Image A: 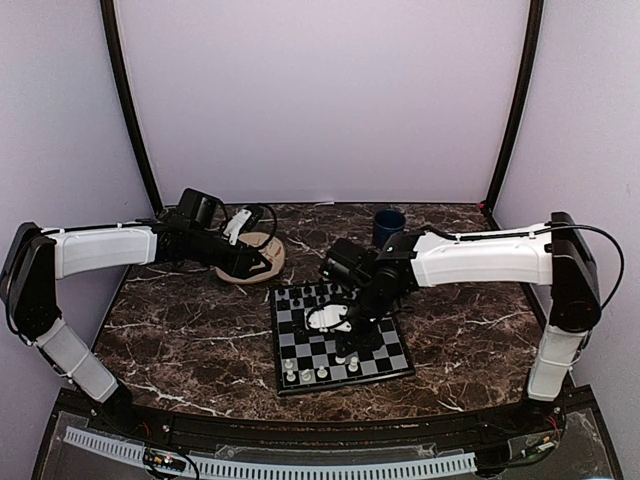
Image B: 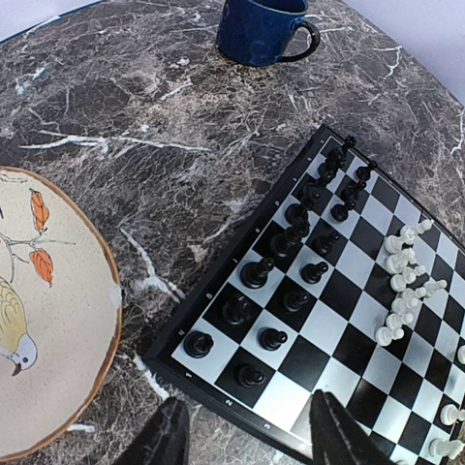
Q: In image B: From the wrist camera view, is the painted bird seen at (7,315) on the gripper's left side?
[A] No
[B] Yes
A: [B] Yes
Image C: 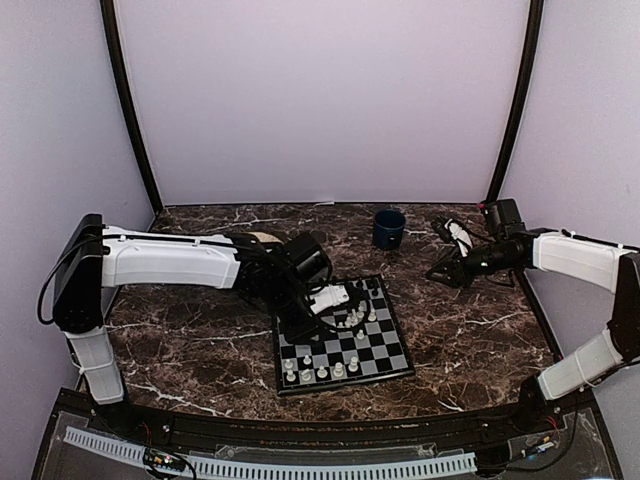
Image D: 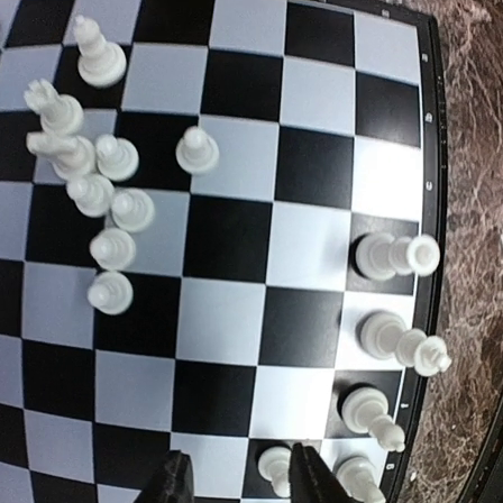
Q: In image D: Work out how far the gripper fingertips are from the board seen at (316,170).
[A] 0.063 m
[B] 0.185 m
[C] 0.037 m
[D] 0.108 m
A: [D] 0.108 m
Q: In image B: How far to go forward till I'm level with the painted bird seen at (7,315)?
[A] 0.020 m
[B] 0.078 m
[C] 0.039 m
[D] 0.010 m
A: [B] 0.078 m
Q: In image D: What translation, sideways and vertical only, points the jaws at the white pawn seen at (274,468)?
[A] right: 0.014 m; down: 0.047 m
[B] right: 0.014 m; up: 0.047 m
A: [A] right: 0.014 m; down: 0.047 m
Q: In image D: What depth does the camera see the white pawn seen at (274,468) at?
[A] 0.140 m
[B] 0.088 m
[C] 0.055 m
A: [A] 0.140 m
